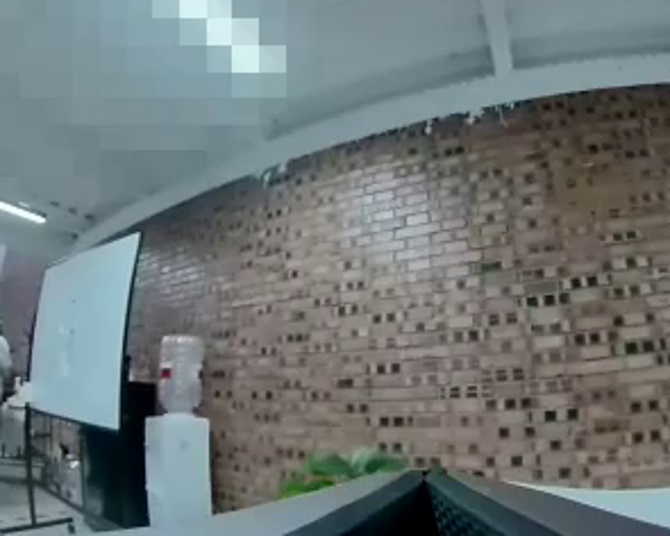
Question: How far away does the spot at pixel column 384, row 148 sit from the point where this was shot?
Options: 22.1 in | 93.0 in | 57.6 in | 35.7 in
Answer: 93.0 in

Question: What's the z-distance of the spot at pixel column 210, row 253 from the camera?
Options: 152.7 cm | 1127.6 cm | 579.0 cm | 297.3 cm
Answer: 297.3 cm

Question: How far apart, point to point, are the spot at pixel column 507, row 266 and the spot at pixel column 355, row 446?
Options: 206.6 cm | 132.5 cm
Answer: 132.5 cm

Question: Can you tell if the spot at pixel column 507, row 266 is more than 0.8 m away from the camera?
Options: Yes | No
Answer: Yes

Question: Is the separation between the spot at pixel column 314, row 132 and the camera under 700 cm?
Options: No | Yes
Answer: Yes

